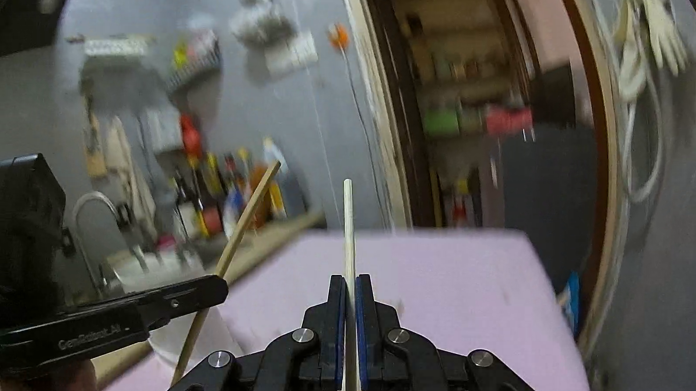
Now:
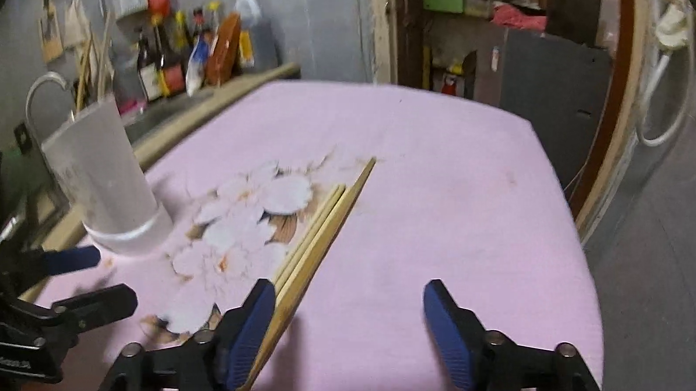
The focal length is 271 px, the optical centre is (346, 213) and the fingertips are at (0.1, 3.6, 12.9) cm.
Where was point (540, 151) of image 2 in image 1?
[531, 261]
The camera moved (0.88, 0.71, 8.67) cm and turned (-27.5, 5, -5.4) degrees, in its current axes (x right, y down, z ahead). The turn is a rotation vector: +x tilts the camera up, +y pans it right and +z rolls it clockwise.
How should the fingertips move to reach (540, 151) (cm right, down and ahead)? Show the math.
Match in image 1: (531, 261)
Lens distortion: too large to triangulate
Depth ~ 24.2 cm
Right of the camera ~ 22.0 cm
Down from the camera ~ -7.0 cm
Offset = (right, down, depth) - fingertips = (22.0, -7.0, 24.2) - (0.1, 3.6, 12.9) = (21.9, -10.6, 11.3) cm
Between the fingers? no
